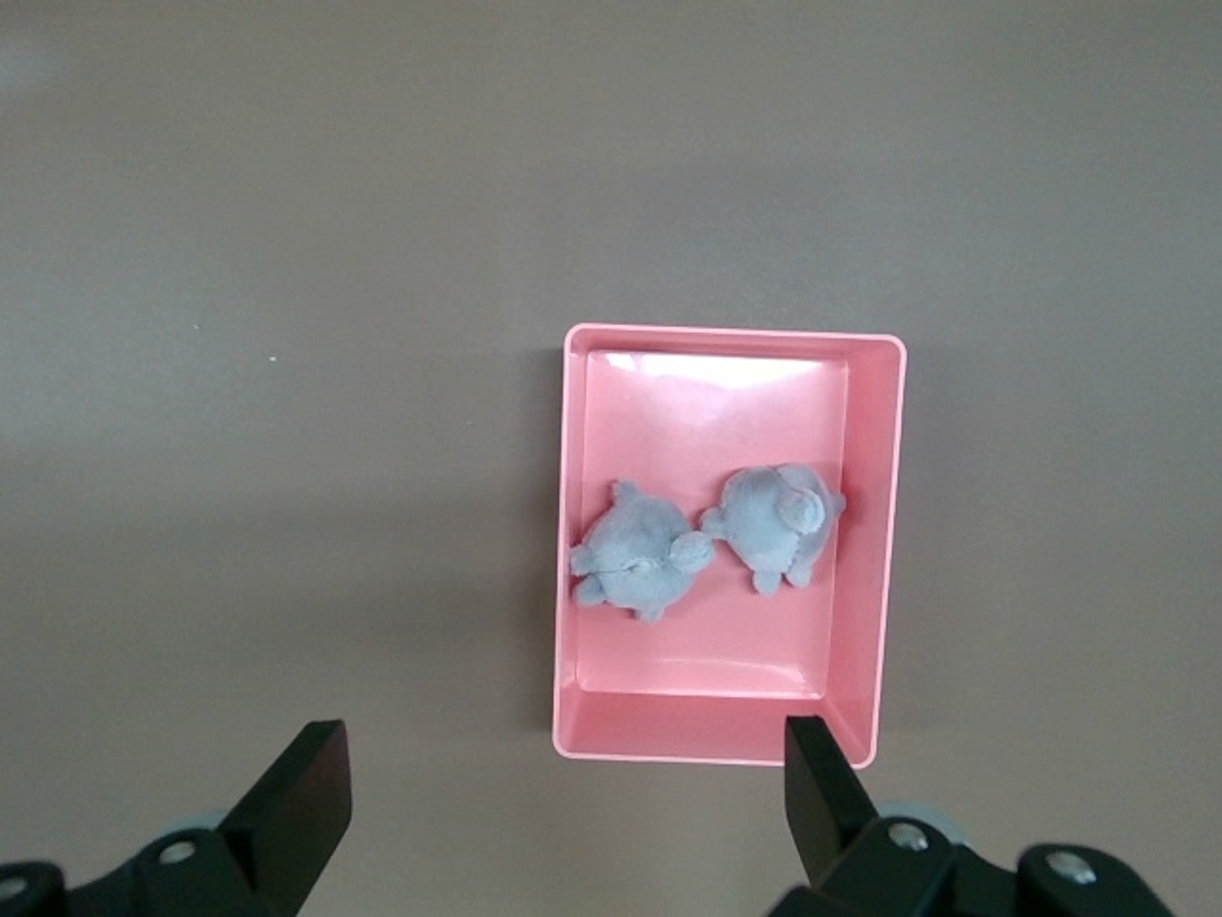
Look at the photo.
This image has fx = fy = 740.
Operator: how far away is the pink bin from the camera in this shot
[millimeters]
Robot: Roughly 623mm from the viewpoint.
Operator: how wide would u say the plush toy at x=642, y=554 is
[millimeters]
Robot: 89mm wide.
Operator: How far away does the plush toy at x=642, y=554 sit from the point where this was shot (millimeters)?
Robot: Roughly 563mm from the viewpoint.
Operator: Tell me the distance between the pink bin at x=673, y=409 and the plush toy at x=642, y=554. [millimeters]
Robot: Around 132mm.
